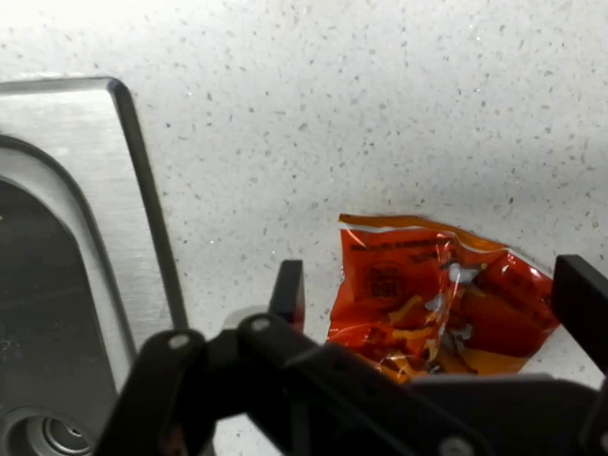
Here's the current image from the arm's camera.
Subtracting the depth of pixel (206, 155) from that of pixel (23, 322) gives 19.5 centimeters.
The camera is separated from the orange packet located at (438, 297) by 20.1 centimeters.
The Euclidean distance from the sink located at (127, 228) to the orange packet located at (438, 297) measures 15.3 centimeters.
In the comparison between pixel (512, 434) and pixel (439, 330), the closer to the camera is pixel (512, 434).
